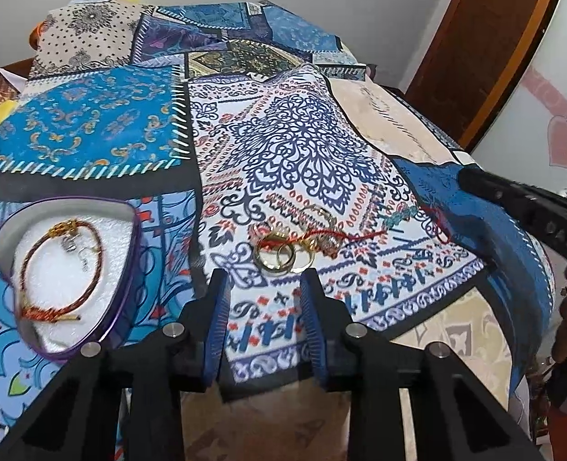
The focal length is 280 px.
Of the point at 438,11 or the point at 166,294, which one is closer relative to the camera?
the point at 166,294

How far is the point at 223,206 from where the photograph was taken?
15.9 cm

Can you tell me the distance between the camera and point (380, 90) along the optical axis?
40.0 cm

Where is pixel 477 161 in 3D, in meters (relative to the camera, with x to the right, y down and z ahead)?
(0.906, -0.293, 1.040)

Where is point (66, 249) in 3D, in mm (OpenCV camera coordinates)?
(-121, 14, 123)

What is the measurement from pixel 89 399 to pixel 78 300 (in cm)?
8.4

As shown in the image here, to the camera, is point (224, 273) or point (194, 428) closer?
point (194, 428)

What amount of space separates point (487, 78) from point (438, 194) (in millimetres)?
1682

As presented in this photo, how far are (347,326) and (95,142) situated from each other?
0.25 meters

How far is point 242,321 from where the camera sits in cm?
11.8

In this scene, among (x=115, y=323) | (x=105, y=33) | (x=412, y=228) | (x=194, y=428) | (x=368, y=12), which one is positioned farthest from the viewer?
(x=368, y=12)

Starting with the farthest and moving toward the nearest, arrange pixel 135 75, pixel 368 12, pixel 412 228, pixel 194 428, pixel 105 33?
1. pixel 368 12
2. pixel 105 33
3. pixel 135 75
4. pixel 412 228
5. pixel 194 428

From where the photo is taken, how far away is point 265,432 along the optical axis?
8.6cm

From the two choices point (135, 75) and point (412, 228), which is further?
point (135, 75)

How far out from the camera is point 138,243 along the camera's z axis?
14.0 cm

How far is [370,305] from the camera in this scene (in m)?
0.13

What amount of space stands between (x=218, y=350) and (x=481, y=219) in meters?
0.23

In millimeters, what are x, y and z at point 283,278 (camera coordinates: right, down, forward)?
(0, 24, 139)

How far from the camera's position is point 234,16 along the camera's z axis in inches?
23.98

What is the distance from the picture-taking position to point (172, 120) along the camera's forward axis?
235mm

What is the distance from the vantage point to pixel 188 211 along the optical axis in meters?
0.19

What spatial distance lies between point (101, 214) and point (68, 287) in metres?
0.05

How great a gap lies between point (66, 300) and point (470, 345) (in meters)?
0.21
